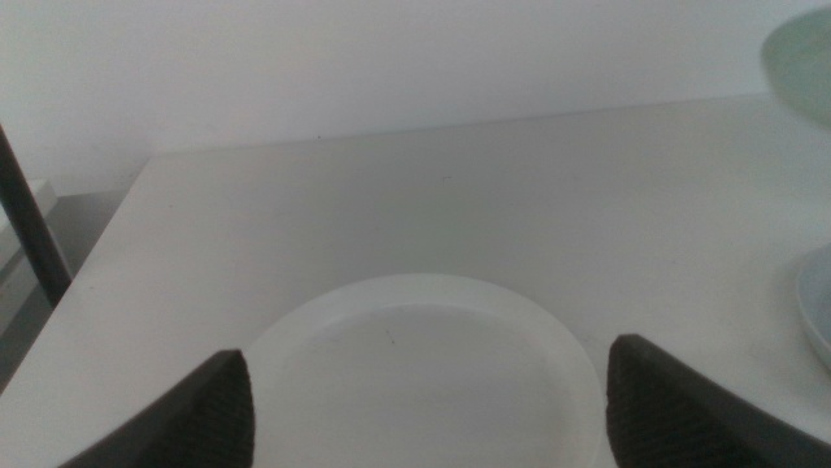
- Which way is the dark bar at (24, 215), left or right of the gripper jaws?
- left
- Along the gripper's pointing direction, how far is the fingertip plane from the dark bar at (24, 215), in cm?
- about 27.6 cm
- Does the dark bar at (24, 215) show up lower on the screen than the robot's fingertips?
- no
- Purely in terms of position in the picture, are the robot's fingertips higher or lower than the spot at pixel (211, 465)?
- higher
